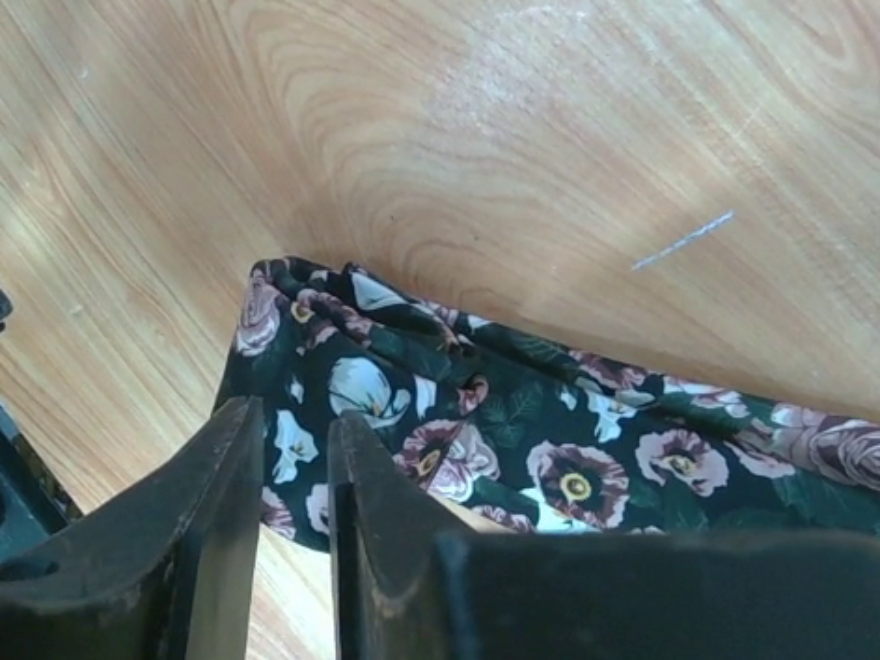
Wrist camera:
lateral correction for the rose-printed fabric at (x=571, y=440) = right
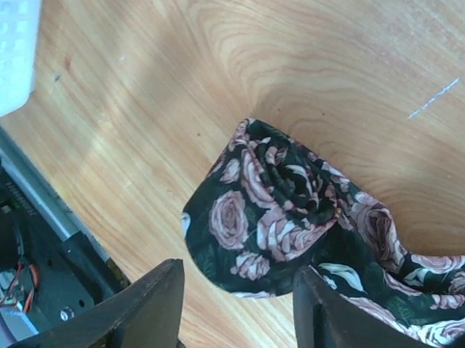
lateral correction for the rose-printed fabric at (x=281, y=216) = right
